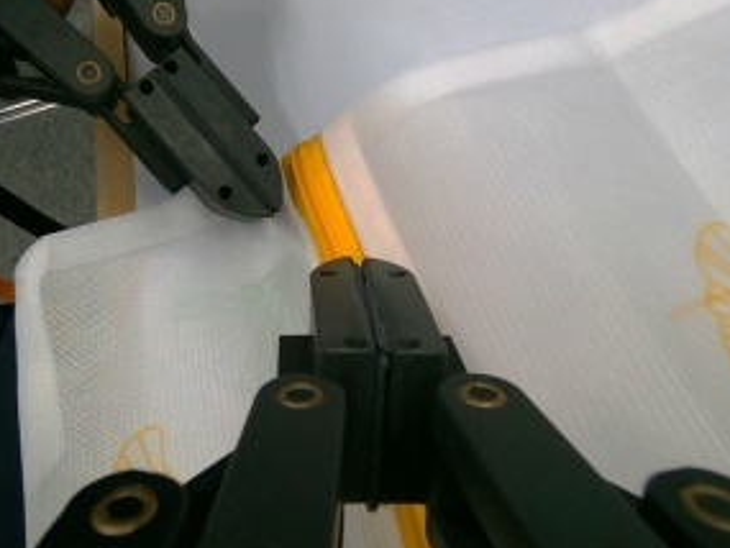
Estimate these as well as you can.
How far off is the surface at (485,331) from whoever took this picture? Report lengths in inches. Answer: Around 4.5 in.
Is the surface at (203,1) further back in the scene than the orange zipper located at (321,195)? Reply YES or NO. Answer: YES.
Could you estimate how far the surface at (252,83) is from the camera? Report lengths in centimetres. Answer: Around 16.2 cm.
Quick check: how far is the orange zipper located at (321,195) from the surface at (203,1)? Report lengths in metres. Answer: Around 0.099 m.
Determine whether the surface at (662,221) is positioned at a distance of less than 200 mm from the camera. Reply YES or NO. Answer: YES.
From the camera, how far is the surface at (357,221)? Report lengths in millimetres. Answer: Around 128 mm.
